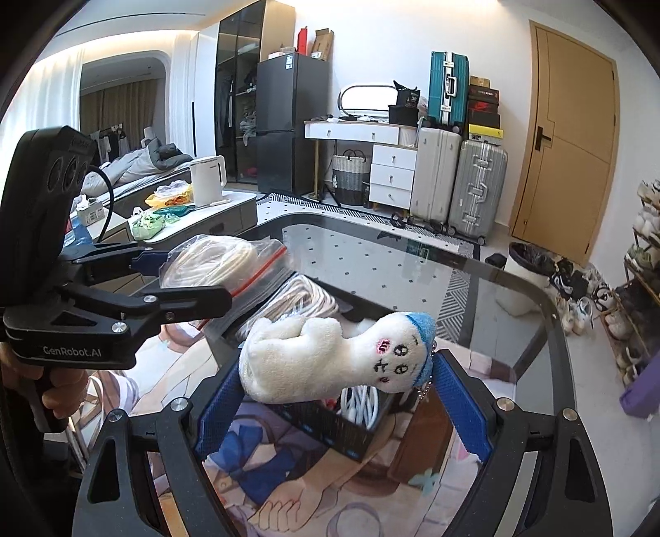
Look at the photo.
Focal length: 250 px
> What's the range from the camera to the black box seen at column 330, row 425 (centimeters)? No need to be exact. Just the number.
16
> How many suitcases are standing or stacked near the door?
Three
> Which is the far one, pixel column 295, row 129 or pixel column 482, row 319?
pixel column 295, row 129
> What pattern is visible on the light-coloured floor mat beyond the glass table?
Small dark dots
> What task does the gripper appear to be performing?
Picking up a white plush toy
> Can you estimate how far pixel column 496, row 443 is from the black box seen at column 330, row 425 (centimeters)? No need to be exact. Just the number.
13
> What's the depth to pixel column 490, row 172 (centimeters)? No need to be exact. Just the number.
136
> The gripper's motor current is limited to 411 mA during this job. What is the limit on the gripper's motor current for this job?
411 mA
